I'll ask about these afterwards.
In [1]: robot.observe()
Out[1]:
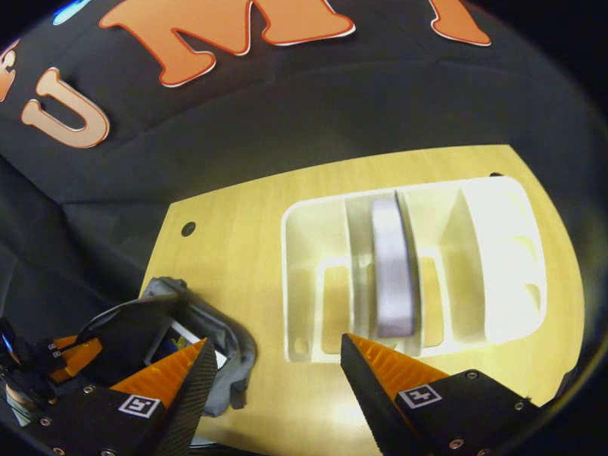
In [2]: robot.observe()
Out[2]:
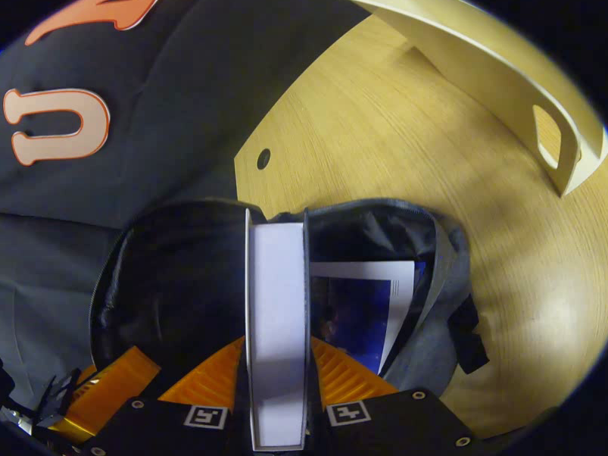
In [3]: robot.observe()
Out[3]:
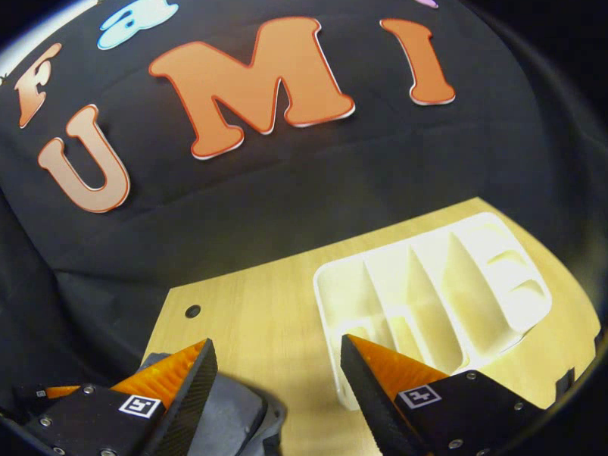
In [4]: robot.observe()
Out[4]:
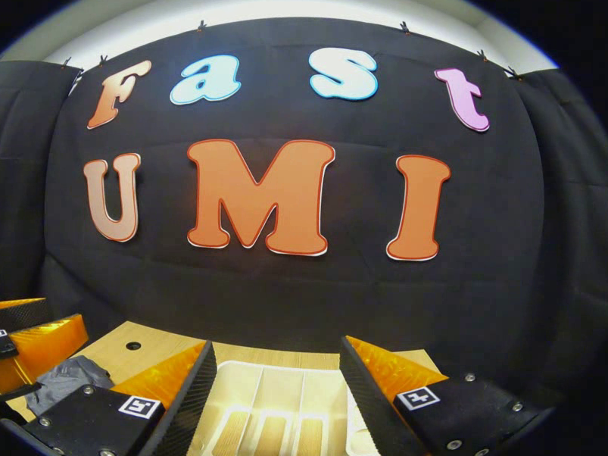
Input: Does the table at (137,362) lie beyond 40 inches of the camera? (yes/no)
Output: No.
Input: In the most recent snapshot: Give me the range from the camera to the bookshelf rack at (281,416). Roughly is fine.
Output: 15 inches or so.
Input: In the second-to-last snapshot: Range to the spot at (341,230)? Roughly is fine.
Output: Somewhere near 28 inches.
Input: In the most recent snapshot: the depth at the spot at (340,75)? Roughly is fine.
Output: I'd estimate 22 inches.
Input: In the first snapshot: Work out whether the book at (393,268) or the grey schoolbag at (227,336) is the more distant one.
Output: That would be the grey schoolbag.
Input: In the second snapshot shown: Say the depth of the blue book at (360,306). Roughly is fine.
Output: That's 10 inches.
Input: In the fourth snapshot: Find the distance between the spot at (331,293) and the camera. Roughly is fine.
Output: It's about 25 inches away.
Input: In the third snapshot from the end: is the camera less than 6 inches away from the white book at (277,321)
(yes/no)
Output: Yes.
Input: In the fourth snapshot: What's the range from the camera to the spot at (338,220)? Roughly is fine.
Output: Approximately 24 inches.
